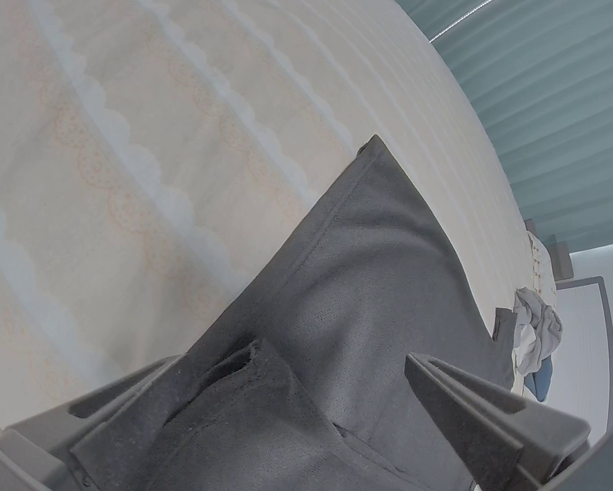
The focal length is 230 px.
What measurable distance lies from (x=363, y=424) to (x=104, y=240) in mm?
190

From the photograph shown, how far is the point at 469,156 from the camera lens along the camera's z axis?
0.480m

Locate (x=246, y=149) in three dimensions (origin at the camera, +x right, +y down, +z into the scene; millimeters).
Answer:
(-37, -60, 138)

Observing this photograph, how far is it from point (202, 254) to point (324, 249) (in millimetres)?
75

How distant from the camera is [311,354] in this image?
0.127 metres

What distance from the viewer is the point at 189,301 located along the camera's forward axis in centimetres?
10.3

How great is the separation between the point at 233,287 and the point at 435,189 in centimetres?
28.7

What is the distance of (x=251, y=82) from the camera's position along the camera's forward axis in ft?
0.494

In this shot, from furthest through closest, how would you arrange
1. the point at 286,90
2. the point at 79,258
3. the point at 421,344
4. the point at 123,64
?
the point at 421,344 → the point at 286,90 → the point at 123,64 → the point at 79,258

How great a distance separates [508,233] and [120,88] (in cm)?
90.8

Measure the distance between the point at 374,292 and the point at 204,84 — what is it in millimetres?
187

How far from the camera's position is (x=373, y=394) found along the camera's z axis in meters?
0.148

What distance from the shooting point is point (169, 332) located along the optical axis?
0.094 m

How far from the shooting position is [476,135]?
649 millimetres

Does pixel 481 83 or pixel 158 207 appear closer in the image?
pixel 158 207

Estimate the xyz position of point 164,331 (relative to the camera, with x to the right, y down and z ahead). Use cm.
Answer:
(-6.4, 3.9, 9.3)

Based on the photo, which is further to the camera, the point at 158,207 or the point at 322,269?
the point at 322,269

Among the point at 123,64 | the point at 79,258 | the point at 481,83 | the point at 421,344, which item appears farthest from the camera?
the point at 481,83

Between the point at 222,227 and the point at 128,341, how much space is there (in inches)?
2.84

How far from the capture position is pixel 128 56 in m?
0.099

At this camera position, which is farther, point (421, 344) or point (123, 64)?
point (421, 344)

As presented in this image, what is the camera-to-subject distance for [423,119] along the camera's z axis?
33.9cm

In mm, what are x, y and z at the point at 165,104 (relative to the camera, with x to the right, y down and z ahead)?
(-82, -83, 111)
